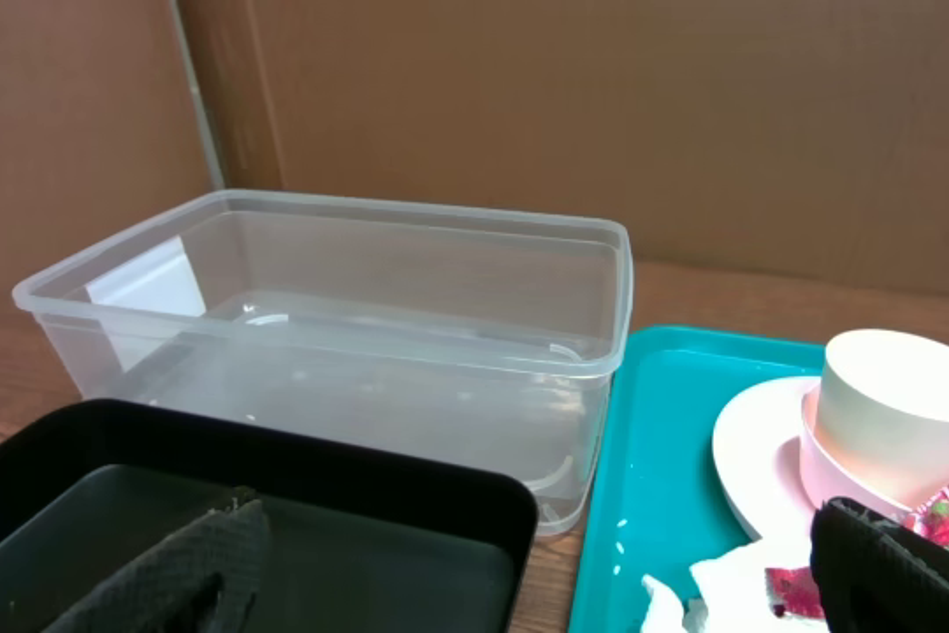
[request] If you want to line up with the black tray at (403, 530), is it a left or a right move?
[reply] left
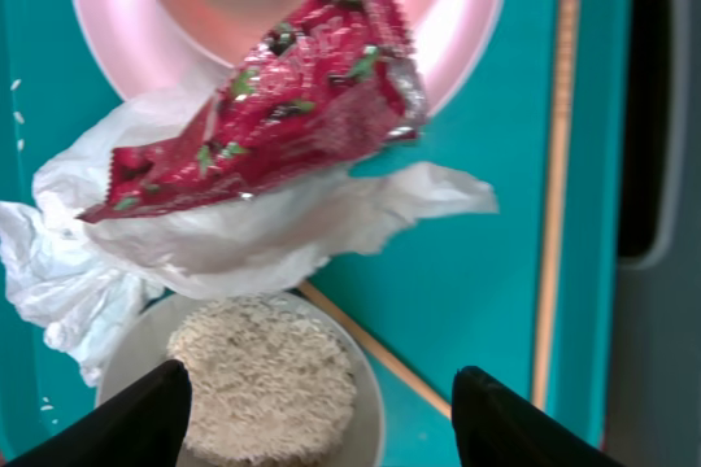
[request] If you want to line up with the white bowl at (138, 356), is it a left or a right move?
[reply] left
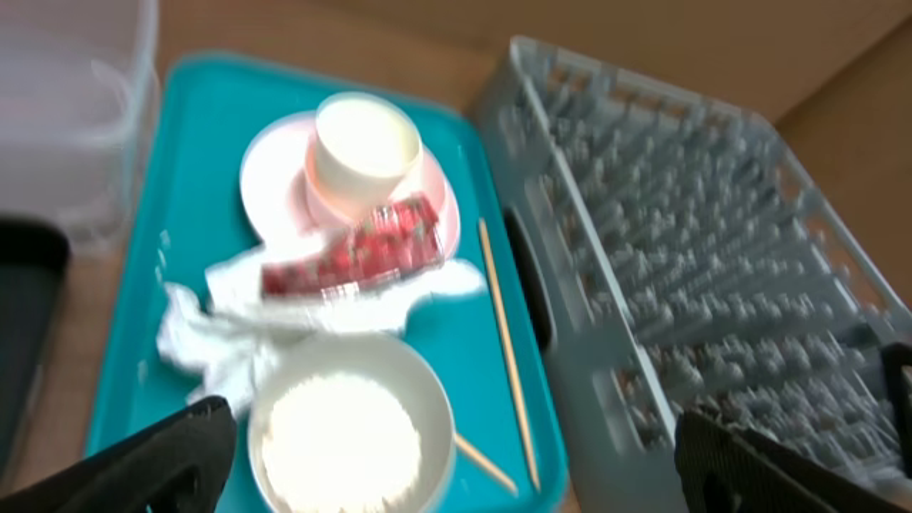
[request] If you want to line up with the black tray at (33, 242), is it a left or a right move?
[reply] left
